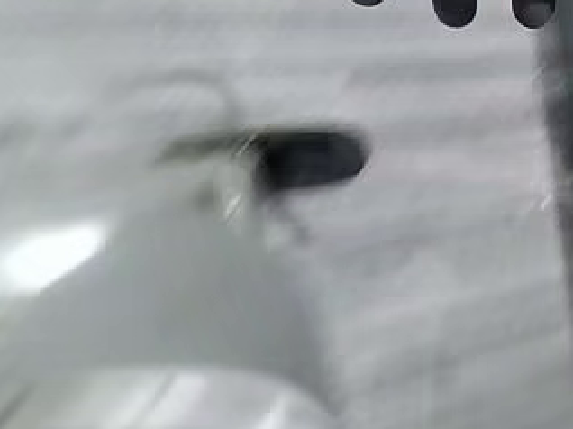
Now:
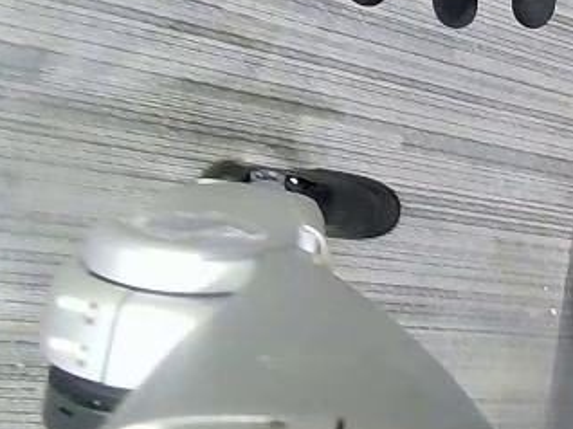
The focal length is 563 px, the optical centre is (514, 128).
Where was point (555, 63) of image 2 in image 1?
out of view
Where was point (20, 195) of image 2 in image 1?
out of view
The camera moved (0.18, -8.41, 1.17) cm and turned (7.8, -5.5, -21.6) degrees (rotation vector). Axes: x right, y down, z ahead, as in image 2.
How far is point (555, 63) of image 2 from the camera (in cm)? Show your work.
Same point in image 1: out of view, so can't triangulate
Depth by eye ≈ 63.0 cm
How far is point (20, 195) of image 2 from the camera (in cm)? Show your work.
Same point in image 1: out of view, so can't triangulate
Depth by eye ≈ 44.6 cm
